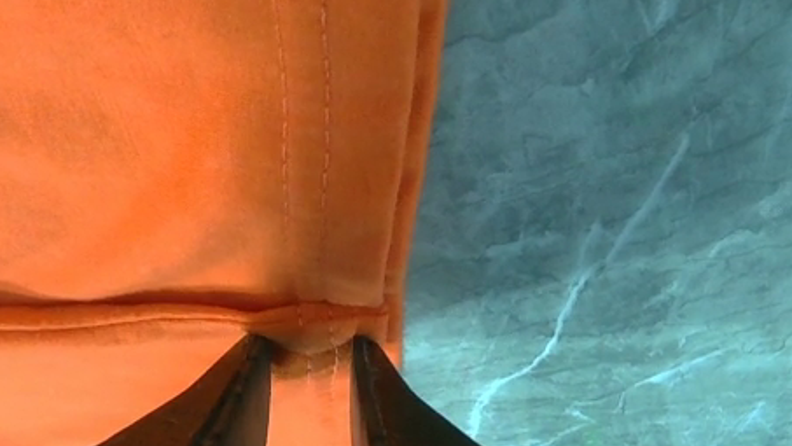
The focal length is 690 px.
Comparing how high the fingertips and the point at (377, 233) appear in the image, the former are lower.
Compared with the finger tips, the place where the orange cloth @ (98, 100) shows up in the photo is higher.
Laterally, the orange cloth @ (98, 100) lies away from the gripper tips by 0.028 meters left.
